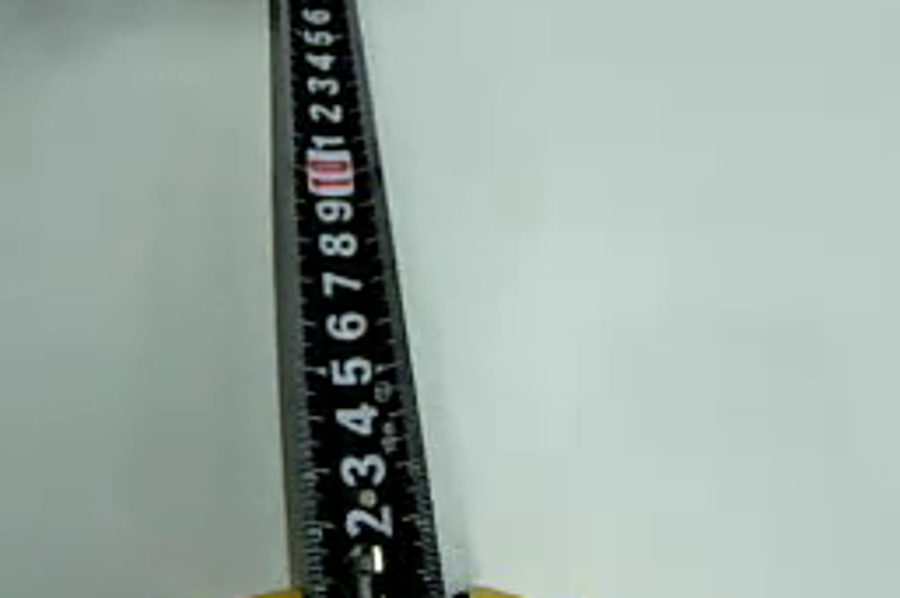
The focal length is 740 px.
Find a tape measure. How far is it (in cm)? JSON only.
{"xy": [369, 575], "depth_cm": 11.5}
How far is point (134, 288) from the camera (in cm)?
16.9
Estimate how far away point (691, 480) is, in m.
0.137
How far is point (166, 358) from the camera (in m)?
0.159
